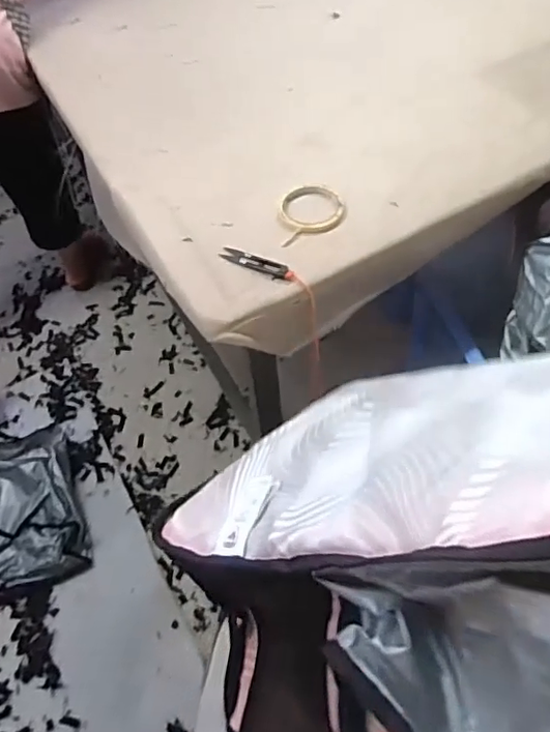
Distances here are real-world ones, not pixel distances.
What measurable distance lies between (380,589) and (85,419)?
46.71 inches

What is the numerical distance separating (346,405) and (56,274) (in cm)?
131.1

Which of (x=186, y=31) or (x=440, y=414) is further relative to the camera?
(x=186, y=31)

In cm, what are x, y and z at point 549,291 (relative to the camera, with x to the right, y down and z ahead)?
(33.5, -9.7, 69.5)

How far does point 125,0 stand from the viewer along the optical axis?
1.149 m

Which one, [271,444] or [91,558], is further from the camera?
[91,558]

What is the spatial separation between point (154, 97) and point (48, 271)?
86.9 centimetres

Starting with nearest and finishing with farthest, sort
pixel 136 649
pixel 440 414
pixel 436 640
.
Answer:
pixel 436 640 < pixel 440 414 < pixel 136 649

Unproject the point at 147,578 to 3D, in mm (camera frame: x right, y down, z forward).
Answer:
(-250, 401, 1244)

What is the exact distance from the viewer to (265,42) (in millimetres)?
1033

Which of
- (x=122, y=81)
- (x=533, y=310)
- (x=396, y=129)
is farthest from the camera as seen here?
(x=122, y=81)

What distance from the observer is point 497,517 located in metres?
0.298

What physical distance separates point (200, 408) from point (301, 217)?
775 millimetres

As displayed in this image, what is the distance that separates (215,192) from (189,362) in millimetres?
753

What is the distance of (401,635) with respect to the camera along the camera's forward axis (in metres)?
0.353

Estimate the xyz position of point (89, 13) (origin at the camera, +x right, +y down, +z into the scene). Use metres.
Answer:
(-0.390, -0.744, 1.117)

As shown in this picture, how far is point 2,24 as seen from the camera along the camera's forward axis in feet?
3.256

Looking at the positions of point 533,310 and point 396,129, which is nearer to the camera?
point 533,310

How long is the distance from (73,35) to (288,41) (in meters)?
0.430

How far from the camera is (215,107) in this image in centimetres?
95.2

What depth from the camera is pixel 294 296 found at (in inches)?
28.08

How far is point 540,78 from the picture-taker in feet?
2.772

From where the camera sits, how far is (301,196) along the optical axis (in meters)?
0.793
